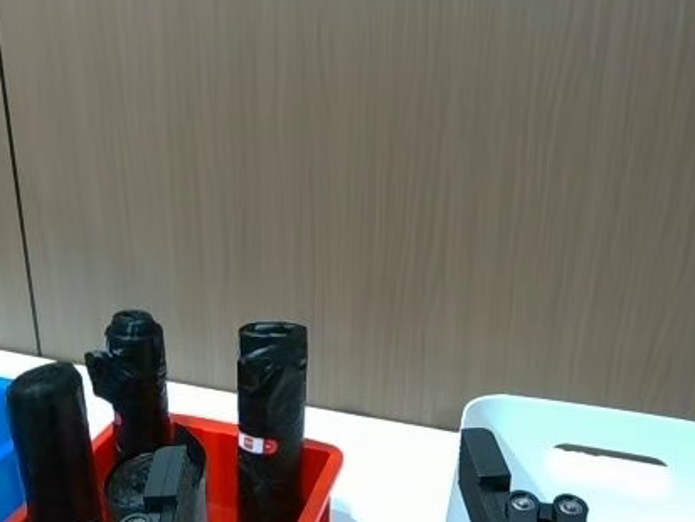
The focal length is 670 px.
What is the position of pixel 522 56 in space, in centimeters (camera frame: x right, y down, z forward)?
(13.2, -15.5, 50.7)

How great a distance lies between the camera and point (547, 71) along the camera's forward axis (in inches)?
19.89

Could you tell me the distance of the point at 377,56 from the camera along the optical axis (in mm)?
536

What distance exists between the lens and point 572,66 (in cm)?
50.0

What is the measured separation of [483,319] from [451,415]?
4.08 inches

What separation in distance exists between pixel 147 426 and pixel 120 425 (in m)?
0.019

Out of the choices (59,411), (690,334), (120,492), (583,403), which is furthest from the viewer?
(583,403)

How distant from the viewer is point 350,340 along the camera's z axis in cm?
62.8

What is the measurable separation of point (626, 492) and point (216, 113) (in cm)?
44.0

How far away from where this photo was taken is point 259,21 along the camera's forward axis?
553mm

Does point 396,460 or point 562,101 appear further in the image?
point 396,460

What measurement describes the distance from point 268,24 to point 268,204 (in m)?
0.157

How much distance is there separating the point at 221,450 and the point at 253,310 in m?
0.180

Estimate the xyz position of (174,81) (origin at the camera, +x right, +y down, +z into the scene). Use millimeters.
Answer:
(-157, -163, 590)

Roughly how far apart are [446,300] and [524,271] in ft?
0.232

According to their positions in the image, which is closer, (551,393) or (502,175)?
(502,175)

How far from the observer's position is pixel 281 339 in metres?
0.421

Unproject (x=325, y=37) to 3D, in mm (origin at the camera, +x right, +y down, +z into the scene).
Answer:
(-18, -184, 543)

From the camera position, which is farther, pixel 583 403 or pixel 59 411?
pixel 583 403

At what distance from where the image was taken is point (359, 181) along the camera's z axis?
1.884ft

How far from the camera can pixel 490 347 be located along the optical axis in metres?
0.593

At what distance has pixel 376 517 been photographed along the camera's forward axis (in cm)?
51.1

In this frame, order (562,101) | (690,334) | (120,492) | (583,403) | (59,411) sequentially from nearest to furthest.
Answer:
(120,492) < (59,411) < (562,101) < (690,334) < (583,403)
